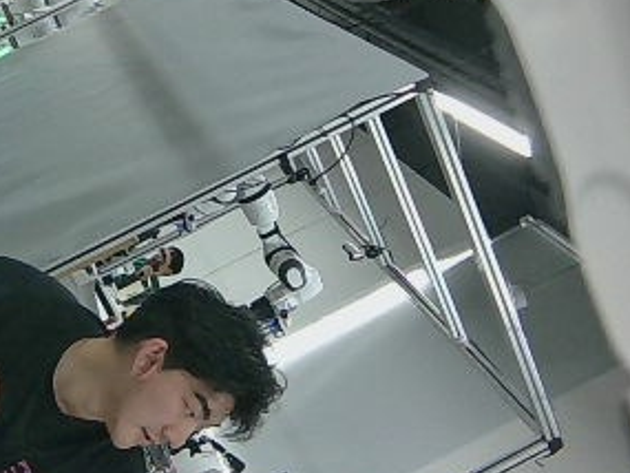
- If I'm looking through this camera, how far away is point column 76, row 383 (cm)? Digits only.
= 161.2
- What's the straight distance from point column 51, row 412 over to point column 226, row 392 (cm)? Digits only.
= 31.4
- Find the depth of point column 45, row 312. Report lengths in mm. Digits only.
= 1686
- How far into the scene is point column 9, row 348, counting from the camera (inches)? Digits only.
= 64.6
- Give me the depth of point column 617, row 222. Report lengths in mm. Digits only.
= 86
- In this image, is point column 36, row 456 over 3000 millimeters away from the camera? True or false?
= false
